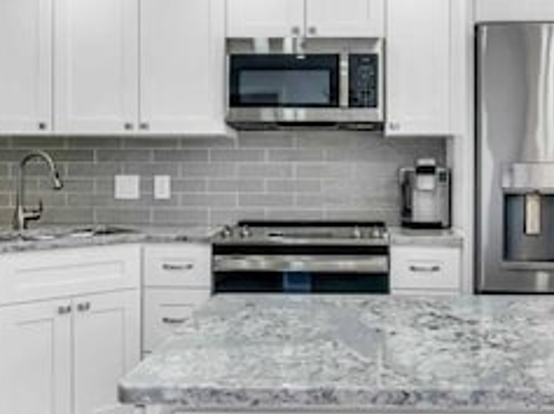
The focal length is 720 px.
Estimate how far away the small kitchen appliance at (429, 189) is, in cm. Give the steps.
Edges: (425, 159), (425, 229)
True size ~ 35.4 cm
Apparent size = 229 - 159 = 70 px
Depth = focal length * true size / apparent size = 720 * 35.4 / 70 = 364.1 cm
